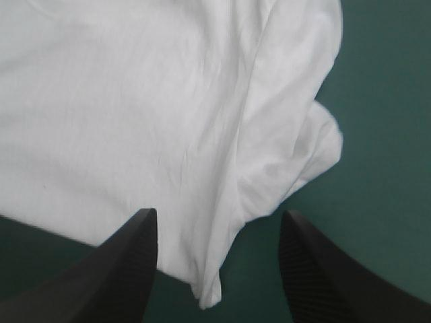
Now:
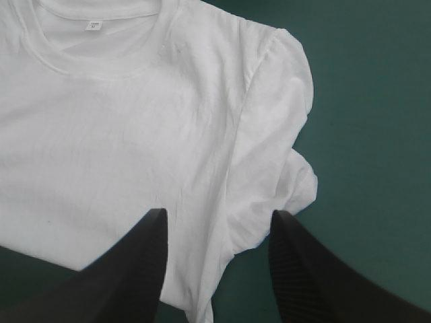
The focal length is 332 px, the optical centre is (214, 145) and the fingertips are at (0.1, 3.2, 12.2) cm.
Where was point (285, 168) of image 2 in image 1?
[305, 124]
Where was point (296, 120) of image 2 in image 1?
[321, 65]
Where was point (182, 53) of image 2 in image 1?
out of view
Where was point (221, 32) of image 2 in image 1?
out of view
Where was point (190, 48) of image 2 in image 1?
out of view
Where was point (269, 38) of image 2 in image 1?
out of view
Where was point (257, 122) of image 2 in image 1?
[274, 69]
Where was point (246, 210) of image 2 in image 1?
[259, 172]
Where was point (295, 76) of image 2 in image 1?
[321, 11]
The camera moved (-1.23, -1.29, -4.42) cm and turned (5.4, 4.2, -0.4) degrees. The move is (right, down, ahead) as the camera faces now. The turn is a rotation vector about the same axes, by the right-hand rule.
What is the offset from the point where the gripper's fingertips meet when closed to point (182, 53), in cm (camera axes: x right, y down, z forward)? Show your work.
Match in image 1: out of view, so can't triangulate
Depth by eye ≈ 33.3 cm
Right of the camera = (x - centre x) × depth / focal length = (182 - 214) × 33.3 / 332 = -3.2 cm
Down from the camera = (y - centre y) × depth / focal length = (53 - 145) × 33.3 / 332 = -9.2 cm
From the fingertips = (right, down, depth) - fingertips = (-3.2, -9.2, 33.3) - (0.1, 3.2, 12.2) = (-3.3, -12.4, 21.1) cm
Between the fingers? no
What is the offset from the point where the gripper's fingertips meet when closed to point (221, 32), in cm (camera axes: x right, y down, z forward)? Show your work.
Match in image 1: out of view, so can't triangulate
Depth by eye ≈ 30.5 cm
Right of the camera = (x - centre x) × depth / focal length = (221 - 214) × 30.5 / 332 = 0.6 cm
Down from the camera = (y - centre y) × depth / focal length = (32 - 145) × 30.5 / 332 = -10.4 cm
From the fingertips = (right, down, depth) - fingertips = (0.6, -10.4, 30.5) - (0.1, 3.2, 12.2) = (0.5, -13.6, 18.3) cm
Between the fingers? no
